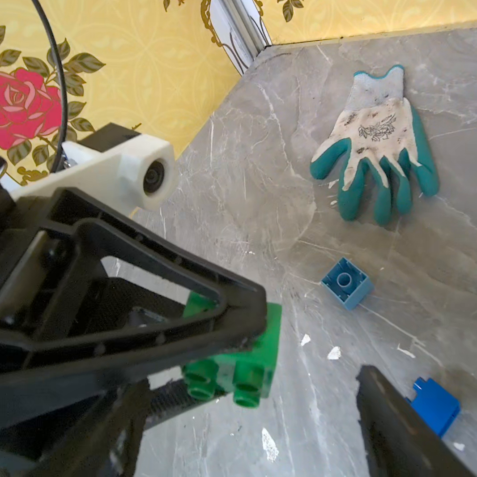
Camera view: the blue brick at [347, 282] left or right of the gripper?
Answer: Right!
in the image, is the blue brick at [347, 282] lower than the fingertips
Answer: No
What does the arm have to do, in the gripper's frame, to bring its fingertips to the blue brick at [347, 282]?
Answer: Right 0.093 m, down 0.094 m, forward 0.163 m
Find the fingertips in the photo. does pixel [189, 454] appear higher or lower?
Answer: Lower
